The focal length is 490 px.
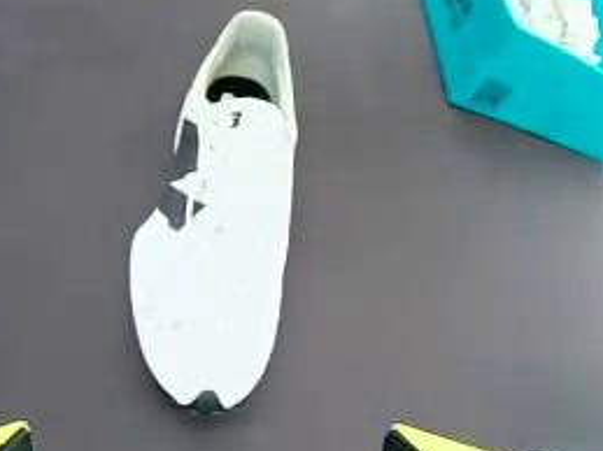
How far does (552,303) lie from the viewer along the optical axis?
48.2 centimetres

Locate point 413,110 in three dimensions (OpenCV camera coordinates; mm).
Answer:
(126, -127, 526)

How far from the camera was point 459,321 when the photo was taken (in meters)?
0.43

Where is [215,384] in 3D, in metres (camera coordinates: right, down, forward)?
(-0.051, 0.099, 0.288)

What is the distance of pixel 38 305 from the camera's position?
0.32 metres

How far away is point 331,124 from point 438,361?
0.803ft

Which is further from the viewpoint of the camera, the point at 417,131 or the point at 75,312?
the point at 417,131

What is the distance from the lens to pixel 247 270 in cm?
31.6

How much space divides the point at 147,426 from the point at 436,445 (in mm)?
270

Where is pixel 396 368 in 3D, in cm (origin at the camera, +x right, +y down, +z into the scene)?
(8.2, 11.7, 39.2)

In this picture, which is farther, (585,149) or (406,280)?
(585,149)

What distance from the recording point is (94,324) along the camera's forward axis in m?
0.33

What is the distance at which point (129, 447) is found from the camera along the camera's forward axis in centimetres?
30.1

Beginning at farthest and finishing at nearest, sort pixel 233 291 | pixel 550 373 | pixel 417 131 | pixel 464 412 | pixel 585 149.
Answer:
1. pixel 585 149
2. pixel 417 131
3. pixel 550 373
4. pixel 464 412
5. pixel 233 291

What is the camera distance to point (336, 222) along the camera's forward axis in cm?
43.1

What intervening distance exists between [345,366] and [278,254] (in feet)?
0.36

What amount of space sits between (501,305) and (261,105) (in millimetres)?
304

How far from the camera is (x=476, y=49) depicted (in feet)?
1.64

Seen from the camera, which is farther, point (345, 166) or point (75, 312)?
point (345, 166)

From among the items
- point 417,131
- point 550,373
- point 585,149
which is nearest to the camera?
point 550,373

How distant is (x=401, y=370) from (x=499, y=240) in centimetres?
18.9

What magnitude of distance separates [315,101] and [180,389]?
1.034ft

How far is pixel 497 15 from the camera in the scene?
18.19 inches
